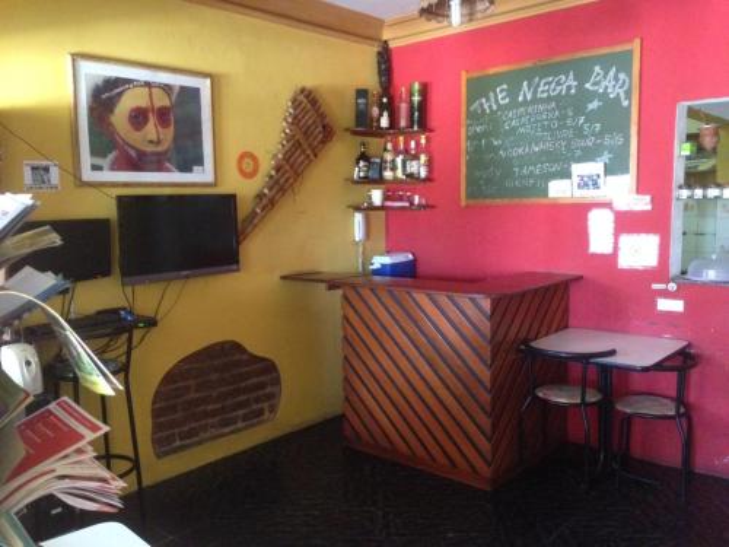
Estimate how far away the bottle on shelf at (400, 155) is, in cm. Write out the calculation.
Endpoints: (400, 135), (400, 179)
Actual span ≈ 31.5 cm
Span in pixels = 179 - 135 = 44 px
Focal length ≈ 630 px
Distance = focal length × actual span / span in pixels = 630 × 31.5 / 44 = 451.0 cm
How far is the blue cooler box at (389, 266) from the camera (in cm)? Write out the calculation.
Endpoints: (369, 264), (416, 264)
Actual span ≈ 32.4 cm
Span in pixels = 416 - 369 = 47 px
Distance = focal length × actual span / span in pixels = 630 × 32.4 / 47 = 434.3 cm
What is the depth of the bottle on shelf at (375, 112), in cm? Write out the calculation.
Endpoints: (375, 89), (374, 129)
Actual span ≈ 28.1 cm
Span in pixels = √((375 - 374)² + (129 - 89)²) = 40 px
Distance = focal length × actual span / span in pixels = 630 × 28.1 / 40 = 442.6 cm
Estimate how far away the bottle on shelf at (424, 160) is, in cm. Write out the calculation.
Endpoints: (424, 134), (424, 180)
Actual span ≈ 32.2 cm
Span in pixels = 180 - 134 = 46 px
Distance = focal length × actual span / span in pixels = 630 × 32.2 / 46 = 441.0 cm
